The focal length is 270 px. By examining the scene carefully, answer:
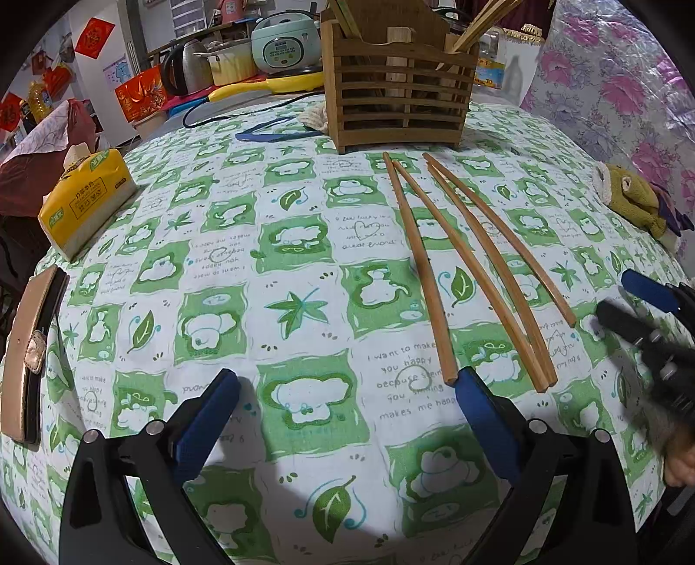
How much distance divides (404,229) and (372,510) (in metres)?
0.157

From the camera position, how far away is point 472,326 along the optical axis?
0.127 metres

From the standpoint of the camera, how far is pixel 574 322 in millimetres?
125

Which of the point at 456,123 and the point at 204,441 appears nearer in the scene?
the point at 204,441

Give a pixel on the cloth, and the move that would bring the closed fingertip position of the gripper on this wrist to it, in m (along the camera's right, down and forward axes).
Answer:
(304, 270), offset (-0.024, -0.049, 0.017)

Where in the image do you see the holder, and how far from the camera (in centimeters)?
[398,74], 17.8 centimeters

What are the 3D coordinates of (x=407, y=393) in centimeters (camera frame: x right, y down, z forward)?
(2.5, 4.2, 10.8)

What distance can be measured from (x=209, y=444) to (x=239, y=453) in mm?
20

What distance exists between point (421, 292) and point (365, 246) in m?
0.044

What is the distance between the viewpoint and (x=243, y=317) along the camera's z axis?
5.10 inches

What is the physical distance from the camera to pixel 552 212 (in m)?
0.188

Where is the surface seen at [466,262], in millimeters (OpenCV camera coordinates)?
(71, -20, 151)

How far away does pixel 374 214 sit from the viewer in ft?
0.574

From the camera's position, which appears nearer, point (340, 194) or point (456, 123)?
point (340, 194)

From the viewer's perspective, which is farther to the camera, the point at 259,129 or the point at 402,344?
the point at 259,129

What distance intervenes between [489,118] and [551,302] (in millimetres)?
390

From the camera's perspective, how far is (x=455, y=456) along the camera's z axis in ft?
0.297

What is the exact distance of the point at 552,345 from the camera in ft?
0.390

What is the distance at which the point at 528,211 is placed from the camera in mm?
186
